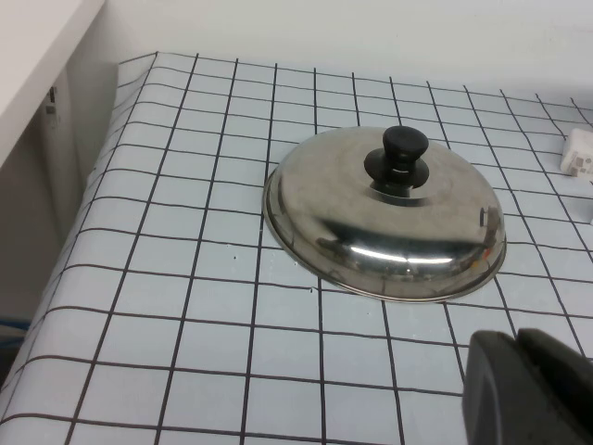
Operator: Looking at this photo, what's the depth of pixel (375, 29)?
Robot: 677 millimeters.
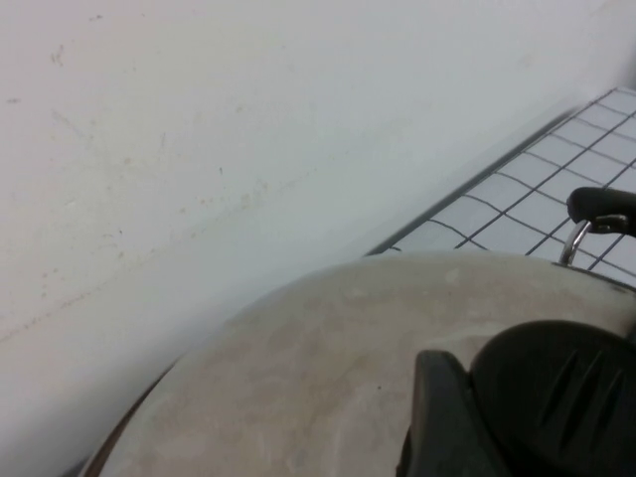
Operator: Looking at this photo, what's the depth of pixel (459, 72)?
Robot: 408 millimeters.
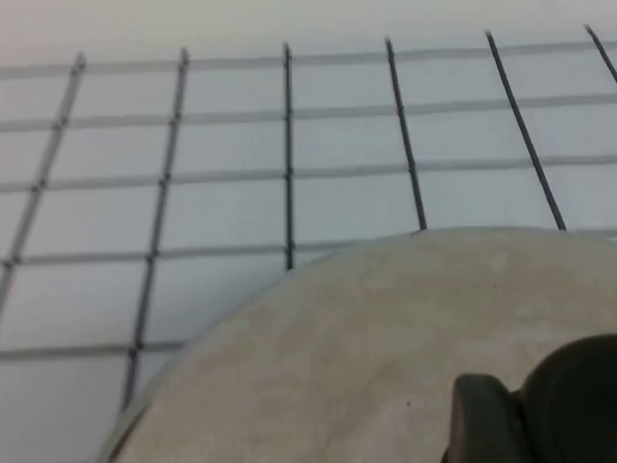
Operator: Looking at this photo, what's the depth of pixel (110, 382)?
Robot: 256 millimeters.
